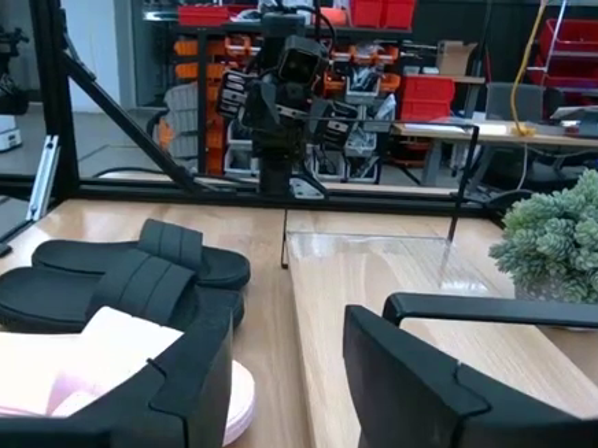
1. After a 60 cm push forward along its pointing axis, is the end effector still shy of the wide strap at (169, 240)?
No.
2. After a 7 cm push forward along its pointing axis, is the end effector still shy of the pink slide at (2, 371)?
Yes.
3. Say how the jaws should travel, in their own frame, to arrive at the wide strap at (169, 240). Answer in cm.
9.0 to the left, 10.2 down, 35.1 forward
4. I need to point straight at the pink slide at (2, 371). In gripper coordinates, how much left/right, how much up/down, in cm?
18.1 to the left, 13.5 down
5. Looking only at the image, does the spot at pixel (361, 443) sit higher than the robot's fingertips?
No.
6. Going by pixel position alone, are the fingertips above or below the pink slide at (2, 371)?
Above.
